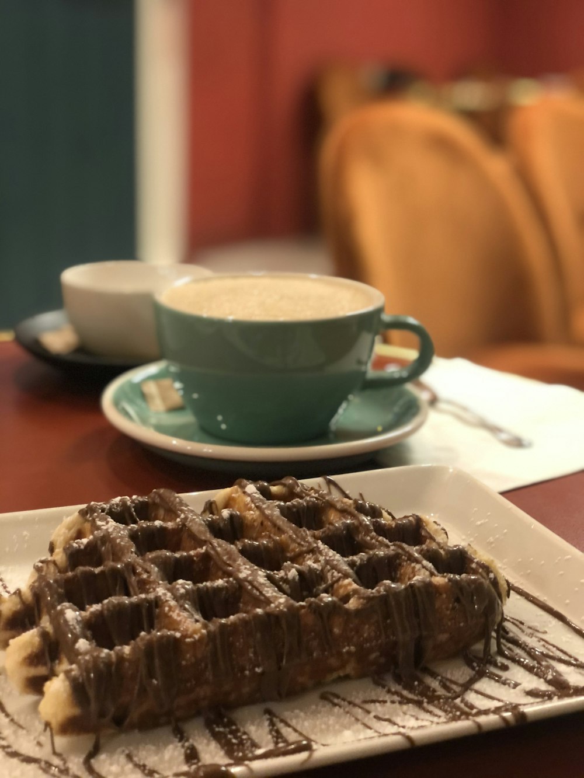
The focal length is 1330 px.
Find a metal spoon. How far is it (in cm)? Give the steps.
Location: (471, 416)
Endpoints: (413, 383), (527, 447)
Apparent span = sqrt((527 - 413)^2 + (447 - 383)^2) = 131 px
Actual span ≈ 6.8 cm
Depth = focal length * actual span / apparent span = 1330 * 6.8 / 131 = 69.0 cm
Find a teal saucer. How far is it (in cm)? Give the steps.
Location: (309, 456)
Endpoints: (106, 416), (412, 432)
Apparent span = sqrt((412 - 106)^2 + (432 - 416)^2) = 306 px
Actual span ≈ 14.8 cm
Depth = focal length * actual span / apparent span = 1330 * 14.8 / 306 = 64.3 cm
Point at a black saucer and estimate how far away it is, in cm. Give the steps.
Location: (72, 358)
Endpoints: (17, 325), (123, 372)
Apparent span = sqrt((123 - 17)^2 + (372 - 325)^2) = 116 px
Actual span ≈ 6.3 cm
Depth = focal length * actual span / apparent span = 1330 * 6.3 / 116 = 72.2 cm
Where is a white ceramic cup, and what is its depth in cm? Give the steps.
Location: (120, 303)
Endpoints: (72, 322), (209, 271)
Apparent span = sqrt((209 - 72)^2 + (322 - 271)^2) = 146 px
Actual span ≈ 8.2 cm
Depth = focal length * actual span / apparent span = 1330 * 8.2 / 146 = 74.7 cm
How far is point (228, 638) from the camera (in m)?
0.458
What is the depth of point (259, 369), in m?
0.615
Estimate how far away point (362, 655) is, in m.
0.466
